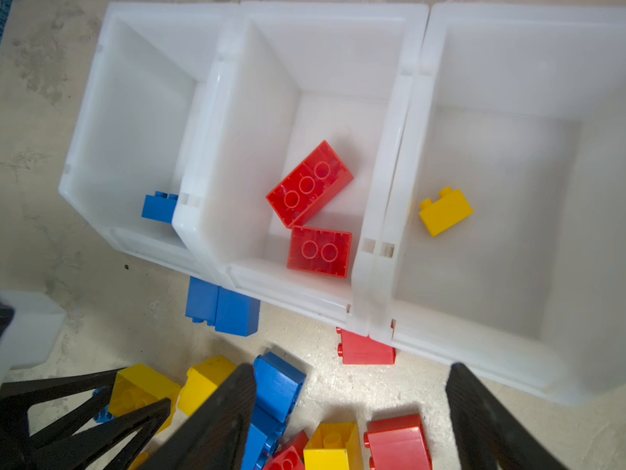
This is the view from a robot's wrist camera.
What horizontal direction, left or right, takes the blue brick at (159, 208) to the oblong red brick at (310, 184) in this picture? Answer: Right.
is the gripper right of the shorter red brick at (319, 252)? Answer: Yes.
Down or up — which way should the gripper shift in the frame to approach the oblong red brick at (310, 184)? Answer: Up.
